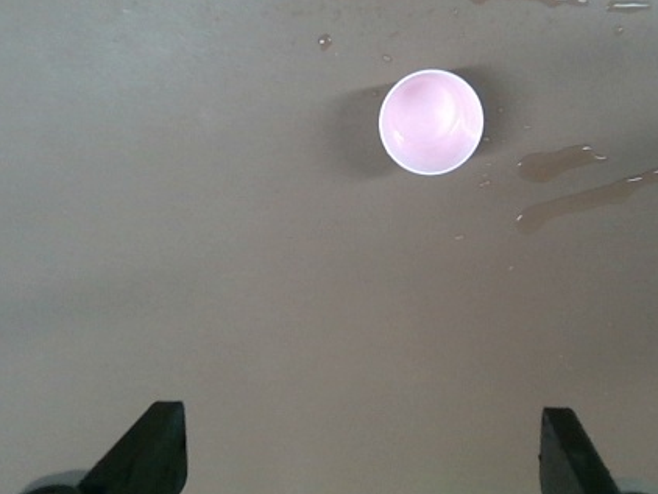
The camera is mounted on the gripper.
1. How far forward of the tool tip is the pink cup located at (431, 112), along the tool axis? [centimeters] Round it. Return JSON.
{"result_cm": 34}
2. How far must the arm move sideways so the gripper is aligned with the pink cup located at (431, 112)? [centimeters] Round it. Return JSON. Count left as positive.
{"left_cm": -3}
